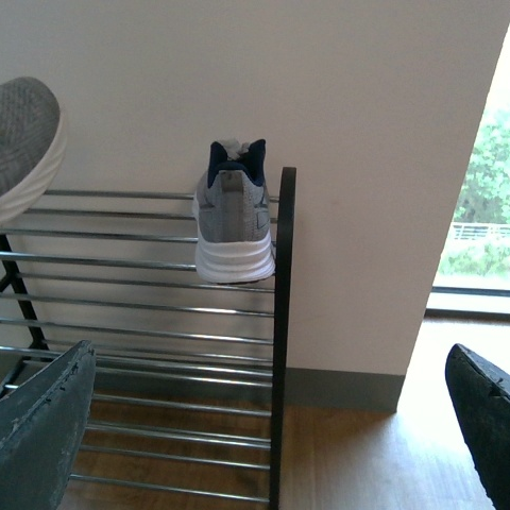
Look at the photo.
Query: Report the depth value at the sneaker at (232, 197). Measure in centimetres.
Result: 37.5 centimetres
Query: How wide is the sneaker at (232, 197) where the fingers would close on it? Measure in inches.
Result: 3.0 inches
